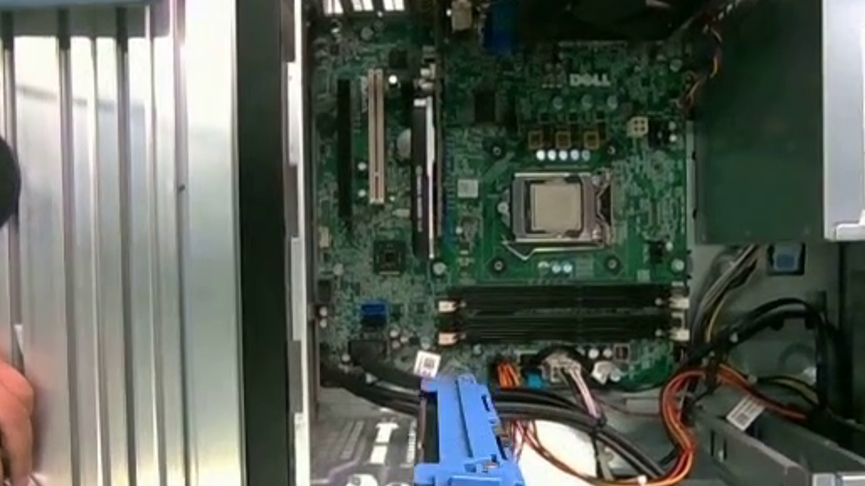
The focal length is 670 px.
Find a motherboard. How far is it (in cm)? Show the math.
Pixel: (504, 194)
Endpoints: (485, 367), (507, 46)
Size in the image = sqrt((507 - 485)^2 + (367 - 46)^2) = 322 px
True size: about 21.1 cm
Depth = focal length * true size / size in the image = 670 * 21.1 / 322 = 43.9 cm
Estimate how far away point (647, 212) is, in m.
0.44
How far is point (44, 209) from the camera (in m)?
0.46
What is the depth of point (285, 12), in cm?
28.5
